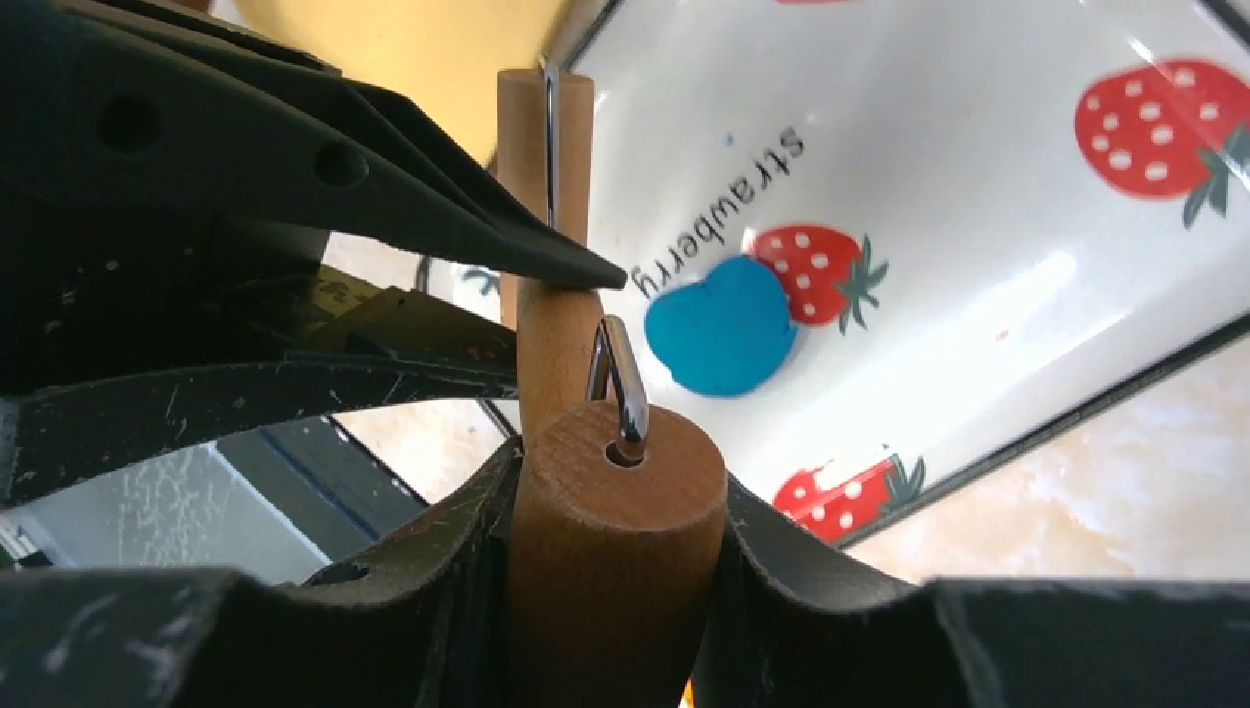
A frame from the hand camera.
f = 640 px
Which direction should the blue dough be pushed, toward the camera or away from the camera, so it ends up the same distance from the lens as the wooden roller handle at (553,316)?
toward the camera

Which direction, right or left, would you tug the white strawberry tray at (939,176) to get it nearer the middle of the image?
left

